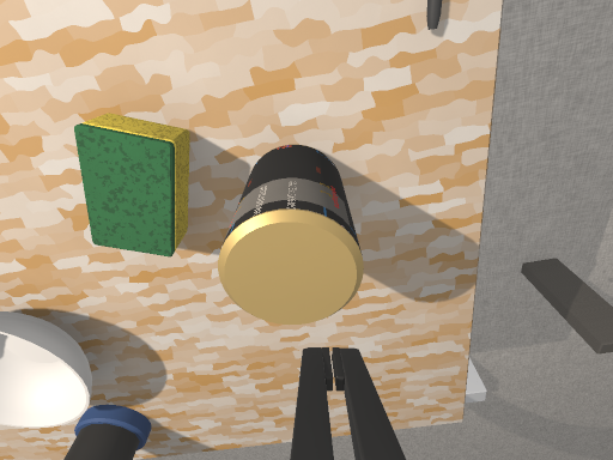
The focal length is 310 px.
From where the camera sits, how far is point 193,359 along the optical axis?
1.183 ft

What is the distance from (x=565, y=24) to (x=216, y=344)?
1.362 m

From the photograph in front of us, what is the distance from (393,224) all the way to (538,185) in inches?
52.76

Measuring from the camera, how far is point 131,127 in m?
0.203

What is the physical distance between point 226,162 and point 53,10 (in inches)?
5.20

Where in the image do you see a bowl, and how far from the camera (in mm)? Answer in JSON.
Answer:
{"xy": [40, 375], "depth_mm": 358}

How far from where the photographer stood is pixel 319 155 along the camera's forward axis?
22.1cm

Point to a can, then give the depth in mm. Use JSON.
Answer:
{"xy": [292, 240], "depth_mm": 145}

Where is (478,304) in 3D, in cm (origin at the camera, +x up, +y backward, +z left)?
(-38.7, -162.2, -88.8)

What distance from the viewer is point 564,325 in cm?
170.8

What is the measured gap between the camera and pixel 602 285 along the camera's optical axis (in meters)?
1.561

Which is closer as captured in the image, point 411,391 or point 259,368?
point 259,368

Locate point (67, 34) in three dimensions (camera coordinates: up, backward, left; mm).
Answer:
(122, -195, 148)

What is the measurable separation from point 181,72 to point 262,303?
0.160m

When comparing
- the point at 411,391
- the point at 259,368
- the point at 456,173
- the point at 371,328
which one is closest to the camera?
the point at 456,173

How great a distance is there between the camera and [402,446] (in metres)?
2.388

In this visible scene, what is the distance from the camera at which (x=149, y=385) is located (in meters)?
0.385

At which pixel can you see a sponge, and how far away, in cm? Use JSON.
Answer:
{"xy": [134, 182], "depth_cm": 20.6}

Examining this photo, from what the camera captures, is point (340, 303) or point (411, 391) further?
point (411, 391)

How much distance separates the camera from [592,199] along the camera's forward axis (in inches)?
51.63
